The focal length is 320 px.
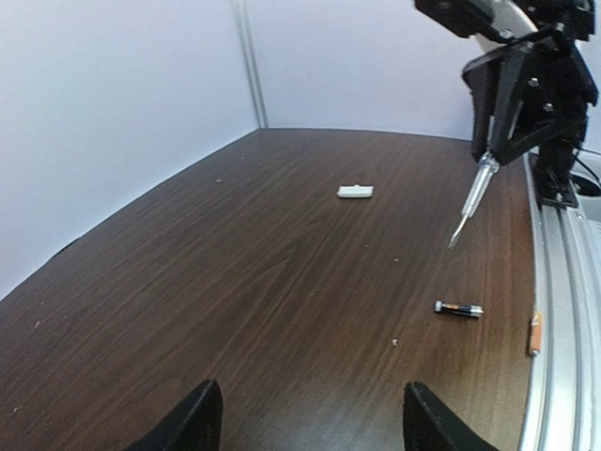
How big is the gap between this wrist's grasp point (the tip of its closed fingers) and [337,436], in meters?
0.13

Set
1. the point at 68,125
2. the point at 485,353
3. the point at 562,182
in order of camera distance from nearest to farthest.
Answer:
1. the point at 485,353
2. the point at 562,182
3. the point at 68,125

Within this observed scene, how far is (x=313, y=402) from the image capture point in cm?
21.4

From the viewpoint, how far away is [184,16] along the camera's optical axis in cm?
61.5

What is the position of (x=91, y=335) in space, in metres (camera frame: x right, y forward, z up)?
(-0.249, 0.292, -0.116)

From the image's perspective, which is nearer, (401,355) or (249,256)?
(401,355)

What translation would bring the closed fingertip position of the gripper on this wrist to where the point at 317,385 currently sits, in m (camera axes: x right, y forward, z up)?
(0.006, 0.132, -0.063)

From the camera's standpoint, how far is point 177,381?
0.24 meters

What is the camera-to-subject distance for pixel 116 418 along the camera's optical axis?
8.17 inches

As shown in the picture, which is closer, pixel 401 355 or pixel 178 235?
pixel 401 355

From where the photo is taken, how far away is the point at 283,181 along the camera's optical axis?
54.1 cm

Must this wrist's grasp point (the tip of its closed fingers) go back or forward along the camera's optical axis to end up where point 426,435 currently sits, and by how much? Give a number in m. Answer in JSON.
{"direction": "back", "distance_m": 0.023}

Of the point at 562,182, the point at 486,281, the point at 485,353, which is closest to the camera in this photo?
the point at 485,353

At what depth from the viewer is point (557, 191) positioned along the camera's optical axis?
377 millimetres

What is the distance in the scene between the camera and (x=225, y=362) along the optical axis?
254 millimetres

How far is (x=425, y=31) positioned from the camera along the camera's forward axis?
1.855 ft

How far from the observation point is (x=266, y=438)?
0.19 m

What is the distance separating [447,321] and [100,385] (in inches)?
13.03

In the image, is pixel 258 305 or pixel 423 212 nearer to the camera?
pixel 258 305

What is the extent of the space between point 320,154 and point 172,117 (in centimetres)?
36.8

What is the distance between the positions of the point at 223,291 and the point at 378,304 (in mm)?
165

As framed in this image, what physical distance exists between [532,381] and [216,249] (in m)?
0.38

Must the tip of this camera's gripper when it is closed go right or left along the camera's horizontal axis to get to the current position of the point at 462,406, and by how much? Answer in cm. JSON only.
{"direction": "right", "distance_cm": 11.0}

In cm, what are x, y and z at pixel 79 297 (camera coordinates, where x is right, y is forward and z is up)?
(-31.7, 35.3, -8.6)

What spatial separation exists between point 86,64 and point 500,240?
2.512ft

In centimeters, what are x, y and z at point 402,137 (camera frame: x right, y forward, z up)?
(20.7, 65.2, 21.3)

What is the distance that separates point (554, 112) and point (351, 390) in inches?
9.76
